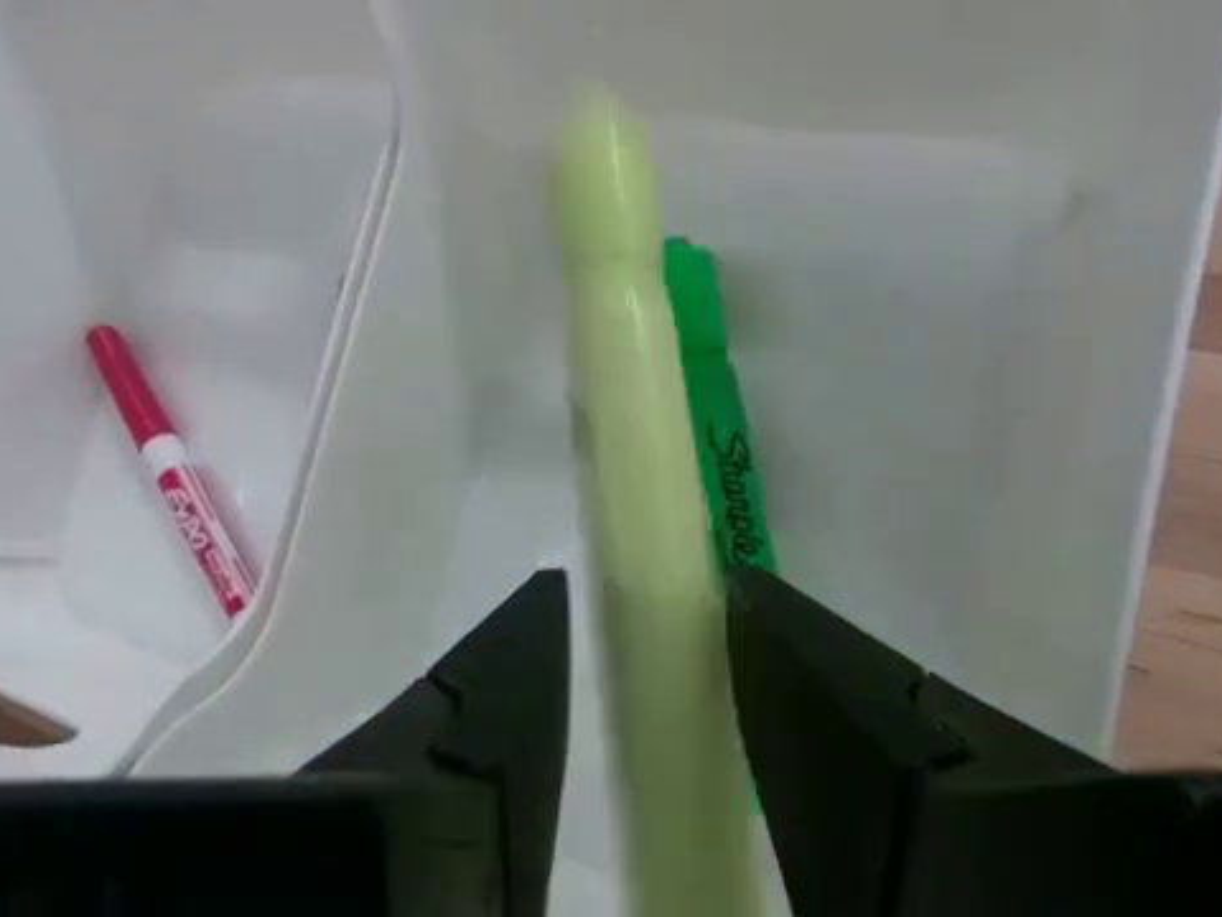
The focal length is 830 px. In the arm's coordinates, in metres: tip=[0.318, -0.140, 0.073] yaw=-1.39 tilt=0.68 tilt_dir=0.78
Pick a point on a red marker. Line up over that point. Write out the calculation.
Red marker: pixel (189, 497)
Going straight down, the gripper lands at: (658, 600)
Offset right in the picture ≈ -0.158 m
Offset up in the picture ≈ 0.029 m
Picture right, in the arm's axes = (cos(yaw), sin(yaw)) = (cos(-1.39), sin(-1.39)) = (0.180, -0.984)
Picture up, in the arm's axes = (-sin(yaw), cos(yaw)) = (0.984, 0.180)
Move = offset right · picture right + offset up · picture up = -0.158 · (0.180, -0.984) + 0.029 · (0.984, 0.180) = (0.000, 0.161) m
Target = tip + move = (0.318, -0.140) + (0.000, 0.161) = (0.318, 0.021) m
Distance to move = √(0.000² + 0.161²) = 0.161 m
Lined up before the move (within 0.02 m)? 0.161 ≥ 0.02, so no
